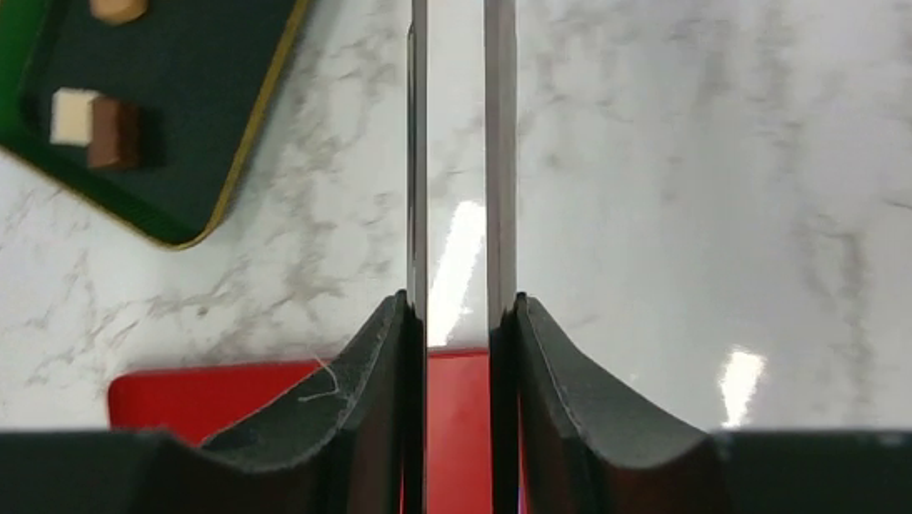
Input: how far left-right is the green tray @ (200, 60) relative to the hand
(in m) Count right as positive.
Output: -0.14
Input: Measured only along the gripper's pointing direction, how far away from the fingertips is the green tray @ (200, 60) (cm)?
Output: 21
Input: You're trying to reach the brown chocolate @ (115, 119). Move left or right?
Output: left
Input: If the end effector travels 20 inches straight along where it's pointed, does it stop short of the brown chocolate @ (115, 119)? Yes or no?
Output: No
